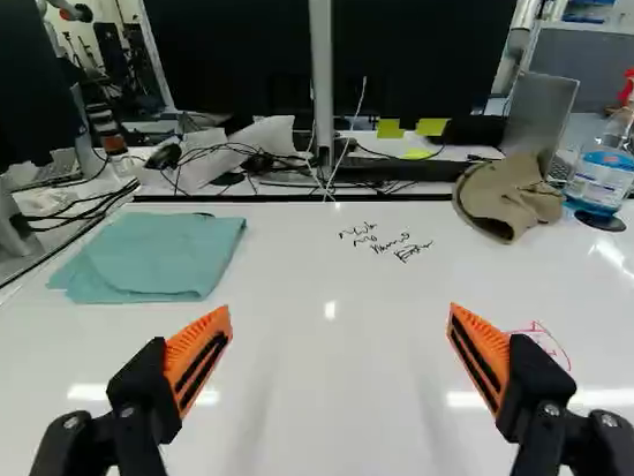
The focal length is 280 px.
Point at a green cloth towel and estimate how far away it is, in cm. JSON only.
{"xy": [149, 256], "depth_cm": 43.0}
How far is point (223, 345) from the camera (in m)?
0.173
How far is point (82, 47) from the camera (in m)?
3.583
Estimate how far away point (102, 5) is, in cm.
375.8
